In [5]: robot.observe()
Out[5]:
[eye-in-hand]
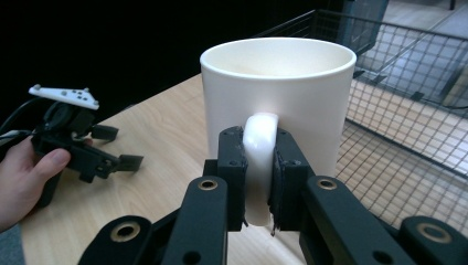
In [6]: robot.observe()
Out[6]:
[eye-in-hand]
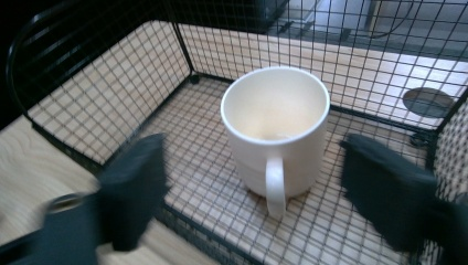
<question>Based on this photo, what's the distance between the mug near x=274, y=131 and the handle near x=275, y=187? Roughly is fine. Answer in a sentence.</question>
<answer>The Euclidean distance from the mug near x=274, y=131 to the handle near x=275, y=187 measures 11 centimeters.</answer>
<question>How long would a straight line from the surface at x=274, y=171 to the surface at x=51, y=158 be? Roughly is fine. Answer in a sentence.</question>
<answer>The surface at x=51, y=158 lies at a distance from the surface at x=274, y=171 of about 33 centimeters.</answer>
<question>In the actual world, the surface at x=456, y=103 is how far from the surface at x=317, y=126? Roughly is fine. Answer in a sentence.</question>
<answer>The distance from the surface at x=456, y=103 to the surface at x=317, y=126 is 15 centimeters.</answer>
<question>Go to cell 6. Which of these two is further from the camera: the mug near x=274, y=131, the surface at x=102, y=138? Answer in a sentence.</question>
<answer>Of the mug near x=274, y=131 and the surface at x=102, y=138, the one with the larger depth is the surface at x=102, y=138.</answer>
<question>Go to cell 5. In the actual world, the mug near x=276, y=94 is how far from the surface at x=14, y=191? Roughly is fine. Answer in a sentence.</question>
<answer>The surface at x=14, y=191 lies at a distance from the mug near x=276, y=94 of about 34 centimeters.</answer>
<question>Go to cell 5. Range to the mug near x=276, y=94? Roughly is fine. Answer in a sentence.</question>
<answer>Relative to the camera, the mug near x=276, y=94 sits at a depth of 9 centimeters.</answer>
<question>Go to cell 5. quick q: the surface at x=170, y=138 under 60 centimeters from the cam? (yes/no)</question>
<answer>yes</answer>
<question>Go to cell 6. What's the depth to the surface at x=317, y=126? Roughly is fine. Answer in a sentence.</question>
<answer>The depth of the surface at x=317, y=126 is 16 centimeters.</answer>
